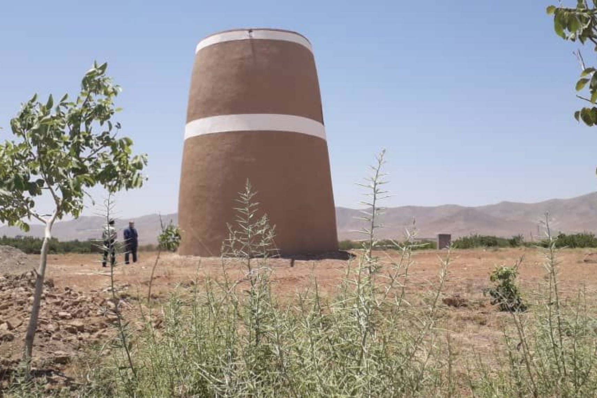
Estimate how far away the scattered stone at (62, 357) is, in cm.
601.6
